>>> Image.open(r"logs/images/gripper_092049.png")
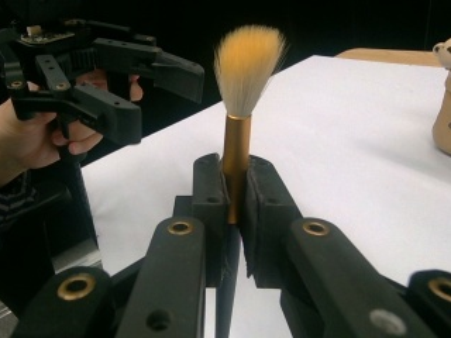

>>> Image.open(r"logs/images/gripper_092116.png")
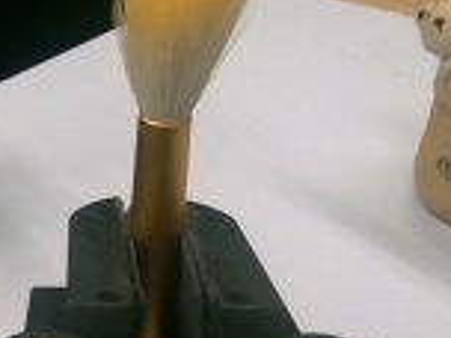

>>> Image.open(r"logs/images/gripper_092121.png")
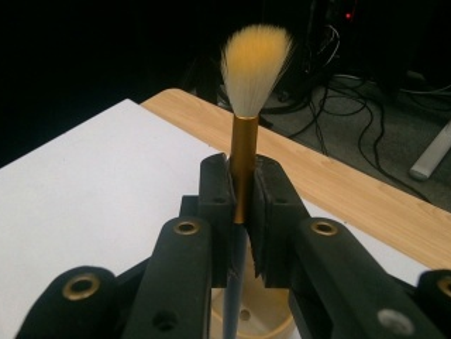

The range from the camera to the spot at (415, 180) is 129.4 cm.
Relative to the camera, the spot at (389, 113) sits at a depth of 161.5 cm.
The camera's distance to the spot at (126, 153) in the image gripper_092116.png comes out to 42.2 cm.
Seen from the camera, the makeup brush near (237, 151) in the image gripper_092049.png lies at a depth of 8.4 cm.
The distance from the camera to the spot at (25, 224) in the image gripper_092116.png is 36.9 cm.
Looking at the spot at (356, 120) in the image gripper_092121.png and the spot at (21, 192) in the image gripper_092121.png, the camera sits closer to the spot at (21, 192) in the image gripper_092121.png.
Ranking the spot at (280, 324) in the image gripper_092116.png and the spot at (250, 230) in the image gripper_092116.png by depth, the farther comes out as the spot at (250, 230) in the image gripper_092116.png.
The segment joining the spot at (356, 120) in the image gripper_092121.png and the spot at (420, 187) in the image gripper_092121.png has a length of 47.0 cm.
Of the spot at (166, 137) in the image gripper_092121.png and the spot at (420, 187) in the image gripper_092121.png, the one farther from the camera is the spot at (420, 187) in the image gripper_092121.png.
